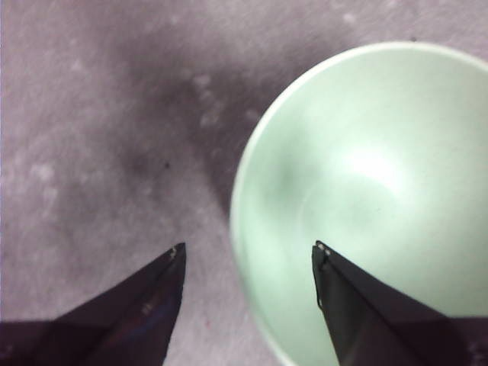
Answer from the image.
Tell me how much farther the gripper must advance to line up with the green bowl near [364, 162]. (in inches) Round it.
4

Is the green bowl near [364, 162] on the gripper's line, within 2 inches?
No.

